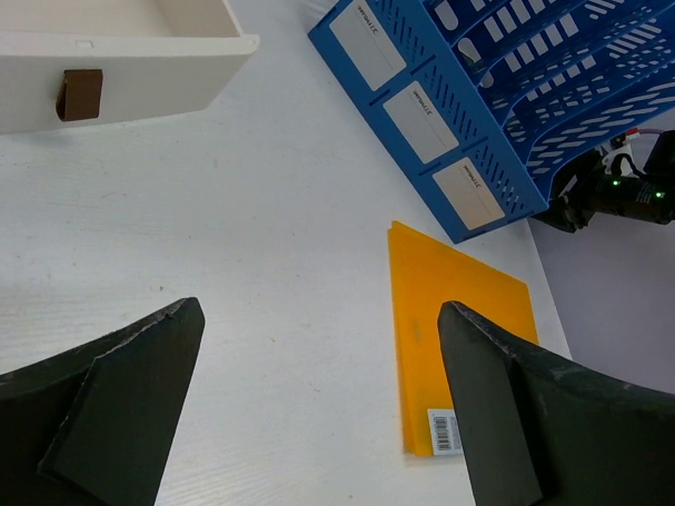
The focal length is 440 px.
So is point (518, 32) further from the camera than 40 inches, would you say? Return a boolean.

false

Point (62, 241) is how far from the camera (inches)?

about 10.4 inches

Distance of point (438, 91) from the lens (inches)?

about 18.6 inches

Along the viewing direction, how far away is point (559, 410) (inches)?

about 2.8 inches

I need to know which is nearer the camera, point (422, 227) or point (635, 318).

point (422, 227)

